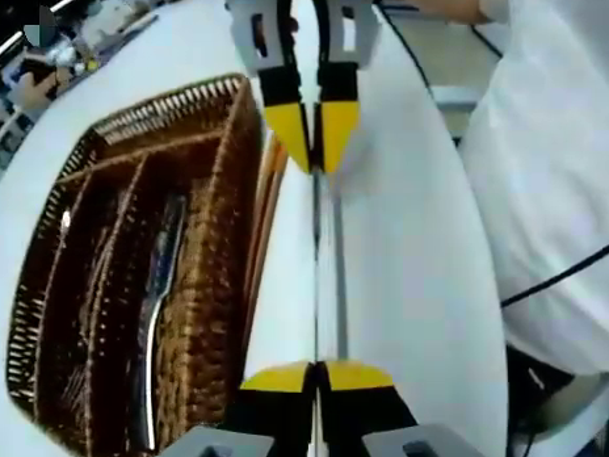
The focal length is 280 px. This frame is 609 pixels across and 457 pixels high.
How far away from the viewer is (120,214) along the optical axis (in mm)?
176

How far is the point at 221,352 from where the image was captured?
0.469 ft

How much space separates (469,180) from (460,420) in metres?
0.199

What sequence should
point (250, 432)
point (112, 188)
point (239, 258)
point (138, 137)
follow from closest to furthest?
point (250, 432) < point (239, 258) < point (112, 188) < point (138, 137)

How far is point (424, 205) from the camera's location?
0.198 meters

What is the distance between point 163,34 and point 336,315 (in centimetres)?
90.1

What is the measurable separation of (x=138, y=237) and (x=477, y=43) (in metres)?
2.557

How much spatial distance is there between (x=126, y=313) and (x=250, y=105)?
0.668ft

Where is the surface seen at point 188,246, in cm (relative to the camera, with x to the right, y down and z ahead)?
(-8.8, 1.3, 19.8)

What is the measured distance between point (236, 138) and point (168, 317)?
0.141 metres

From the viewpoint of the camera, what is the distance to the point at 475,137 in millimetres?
227

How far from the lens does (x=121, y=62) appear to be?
1.858ft

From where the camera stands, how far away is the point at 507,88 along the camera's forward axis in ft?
0.593

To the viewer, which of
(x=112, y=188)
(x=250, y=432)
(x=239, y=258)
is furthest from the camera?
(x=112, y=188)

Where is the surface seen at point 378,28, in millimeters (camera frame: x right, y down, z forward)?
(38, -105, 113)

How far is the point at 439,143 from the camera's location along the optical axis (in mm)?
227

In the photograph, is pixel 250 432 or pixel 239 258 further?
pixel 239 258

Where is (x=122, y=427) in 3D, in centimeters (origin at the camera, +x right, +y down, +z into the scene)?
(-12.6, 13.4, 12.3)

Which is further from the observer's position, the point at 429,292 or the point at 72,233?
the point at 72,233

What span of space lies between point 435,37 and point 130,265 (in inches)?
96.04

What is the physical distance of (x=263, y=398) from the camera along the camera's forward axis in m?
0.074

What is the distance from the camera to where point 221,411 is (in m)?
0.127

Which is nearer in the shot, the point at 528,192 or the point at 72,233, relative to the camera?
the point at 528,192
